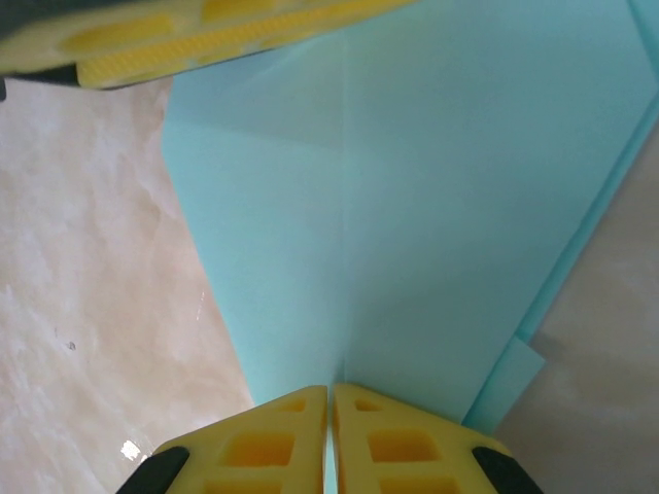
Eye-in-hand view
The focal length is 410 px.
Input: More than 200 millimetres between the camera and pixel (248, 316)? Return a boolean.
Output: false
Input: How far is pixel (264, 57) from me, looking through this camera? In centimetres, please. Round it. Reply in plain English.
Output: Along the camera's viewing axis, pixel (264, 57) is 9 centimetres out.
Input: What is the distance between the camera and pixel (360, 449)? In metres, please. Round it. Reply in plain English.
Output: Looking through the camera, pixel (360, 449) is about 0.06 metres away.
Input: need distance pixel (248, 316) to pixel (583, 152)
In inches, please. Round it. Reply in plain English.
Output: From pixel (248, 316) to pixel (583, 152) it is 3 inches.
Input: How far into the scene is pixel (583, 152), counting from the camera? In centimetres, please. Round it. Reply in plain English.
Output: The estimated depth of pixel (583, 152) from the camera is 6 centimetres.
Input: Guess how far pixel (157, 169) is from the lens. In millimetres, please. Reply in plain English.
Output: From where the picture was taken, pixel (157, 169) is about 110 millimetres away.
